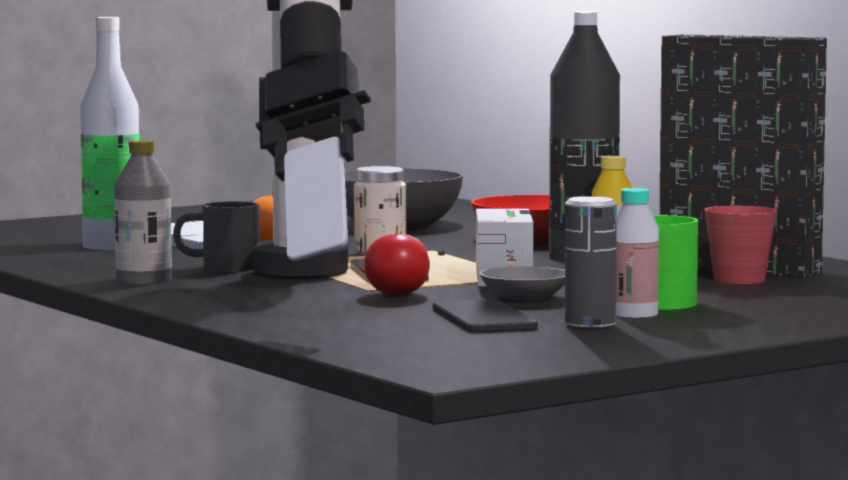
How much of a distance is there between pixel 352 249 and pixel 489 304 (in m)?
0.523

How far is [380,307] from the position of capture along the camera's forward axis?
2.473 metres

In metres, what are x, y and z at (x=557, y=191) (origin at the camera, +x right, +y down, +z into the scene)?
(0.167, -0.061, 2.810)

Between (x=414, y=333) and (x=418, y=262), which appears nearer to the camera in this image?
(x=414, y=333)

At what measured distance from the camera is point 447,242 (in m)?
2.999

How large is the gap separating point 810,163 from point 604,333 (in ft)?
1.608

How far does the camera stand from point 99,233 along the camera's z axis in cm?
293.4

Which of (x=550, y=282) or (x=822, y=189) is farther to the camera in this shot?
(x=822, y=189)

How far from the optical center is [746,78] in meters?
2.690

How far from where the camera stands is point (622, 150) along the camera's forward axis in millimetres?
3171

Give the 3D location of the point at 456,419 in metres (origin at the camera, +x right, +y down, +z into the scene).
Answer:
(0.029, 0.161, 2.021)

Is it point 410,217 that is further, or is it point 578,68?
point 410,217

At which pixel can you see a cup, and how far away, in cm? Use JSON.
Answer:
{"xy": [740, 242], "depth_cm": 262.0}

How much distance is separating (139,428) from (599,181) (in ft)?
8.292

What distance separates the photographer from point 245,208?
2735 mm

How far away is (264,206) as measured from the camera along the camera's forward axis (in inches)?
112.94

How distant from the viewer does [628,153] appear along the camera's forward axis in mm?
3161

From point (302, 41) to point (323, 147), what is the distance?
0.131m
